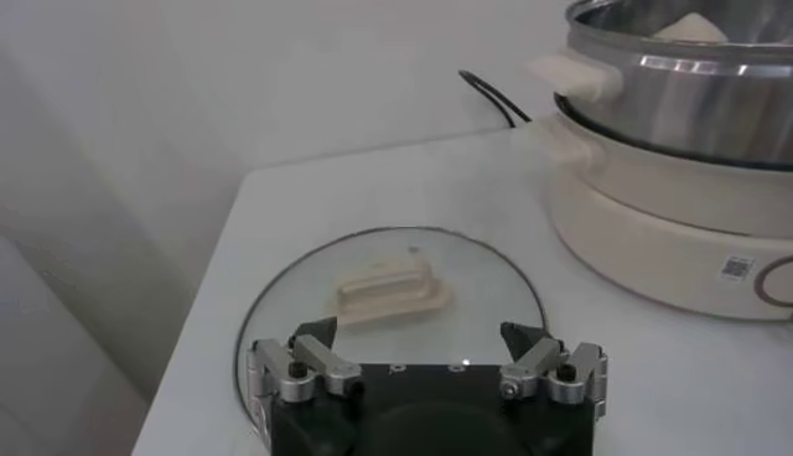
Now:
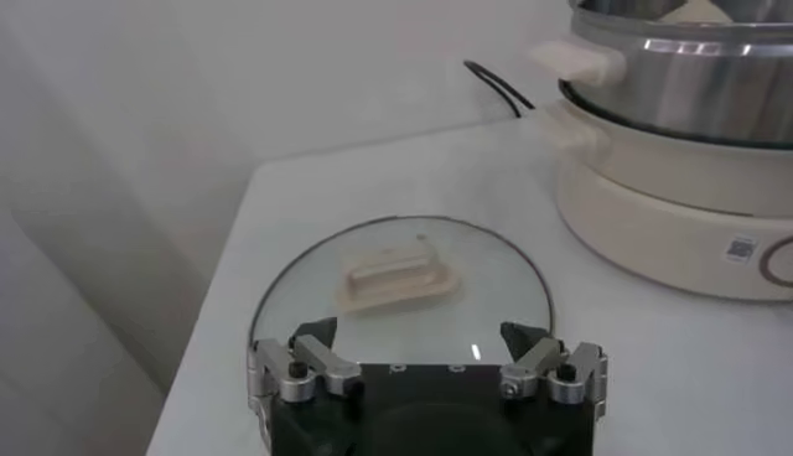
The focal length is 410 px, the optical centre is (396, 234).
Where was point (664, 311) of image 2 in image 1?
[659, 329]
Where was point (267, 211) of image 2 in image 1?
[257, 219]
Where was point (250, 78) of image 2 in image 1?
[244, 84]
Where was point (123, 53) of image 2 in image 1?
[113, 56]
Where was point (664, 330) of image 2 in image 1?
[659, 348]
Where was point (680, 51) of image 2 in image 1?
[677, 69]
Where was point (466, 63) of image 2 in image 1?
[461, 73]
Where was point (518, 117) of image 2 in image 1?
[512, 127]
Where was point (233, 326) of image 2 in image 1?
[219, 338]
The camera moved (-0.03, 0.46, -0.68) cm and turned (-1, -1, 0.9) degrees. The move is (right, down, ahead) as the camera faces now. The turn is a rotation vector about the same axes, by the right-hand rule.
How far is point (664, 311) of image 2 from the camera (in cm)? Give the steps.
In image 1: (659, 329)
Lens distortion: small
Corrected for the turn = (659, 329) rotated by (1, 1, -0.9) degrees = (670, 318)
Parallax in y = 318 - 311 = 7 px, too small to triangulate
Depth ≈ 33.4 cm
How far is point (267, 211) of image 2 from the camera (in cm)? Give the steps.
In image 1: (257, 219)
Lens distortion: small
Corrected for the turn = (257, 219) rotated by (1, 1, -0.9) degrees = (265, 214)
Parallax in y = 214 - 211 = 3 px, too small to triangulate
Depth ≈ 53.4 cm
